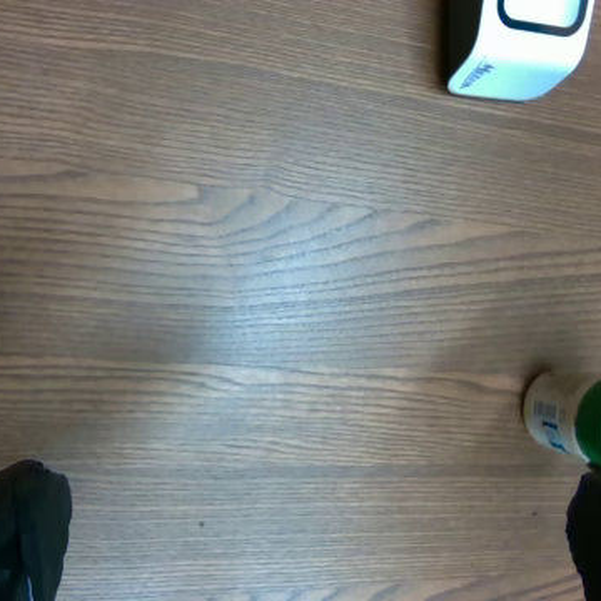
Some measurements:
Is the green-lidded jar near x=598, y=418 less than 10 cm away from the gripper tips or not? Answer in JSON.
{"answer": false}

